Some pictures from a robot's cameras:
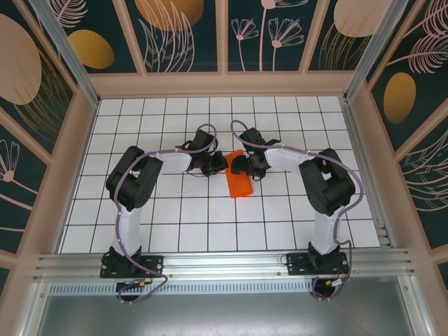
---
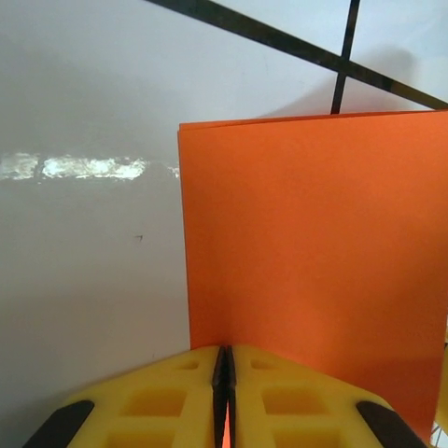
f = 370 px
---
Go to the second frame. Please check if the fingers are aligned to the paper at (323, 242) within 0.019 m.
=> no
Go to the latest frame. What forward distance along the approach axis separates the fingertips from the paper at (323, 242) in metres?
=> 0.016 m
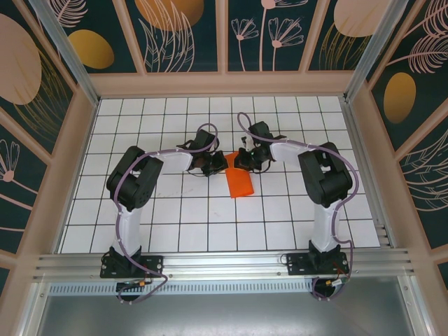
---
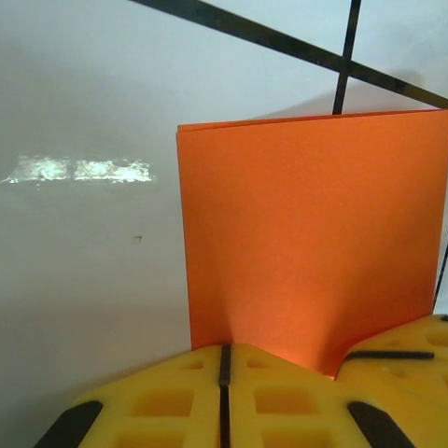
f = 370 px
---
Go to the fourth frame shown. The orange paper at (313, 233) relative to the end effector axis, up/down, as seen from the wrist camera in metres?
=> 0.028 m up
